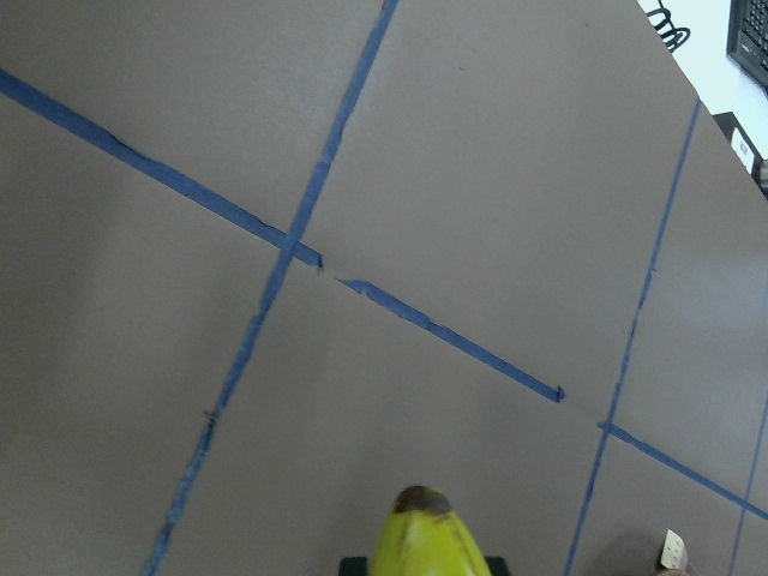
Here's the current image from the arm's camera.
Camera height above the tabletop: 0.308m.
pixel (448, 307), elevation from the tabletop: 0.000m.
